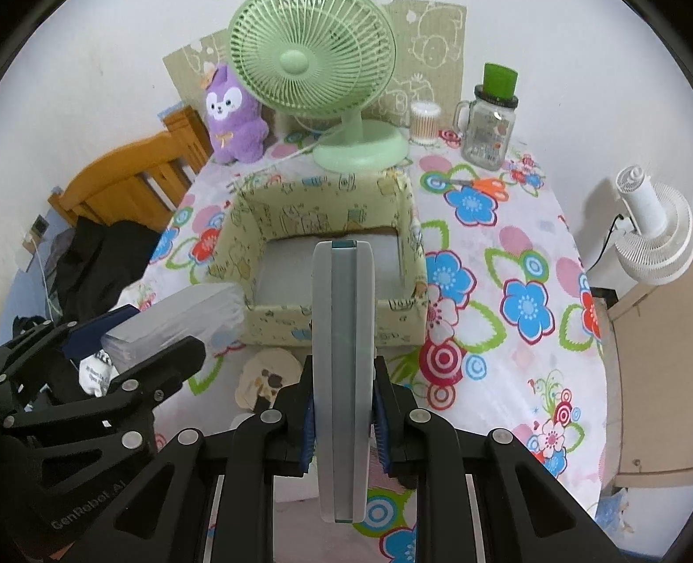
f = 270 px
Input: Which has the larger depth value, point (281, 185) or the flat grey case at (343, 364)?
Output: point (281, 185)
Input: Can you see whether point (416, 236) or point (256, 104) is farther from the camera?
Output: point (256, 104)
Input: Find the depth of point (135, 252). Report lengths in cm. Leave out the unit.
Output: 71
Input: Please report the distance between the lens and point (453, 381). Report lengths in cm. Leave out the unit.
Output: 25
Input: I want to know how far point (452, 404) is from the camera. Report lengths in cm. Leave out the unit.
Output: 23
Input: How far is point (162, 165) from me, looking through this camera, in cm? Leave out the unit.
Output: 56
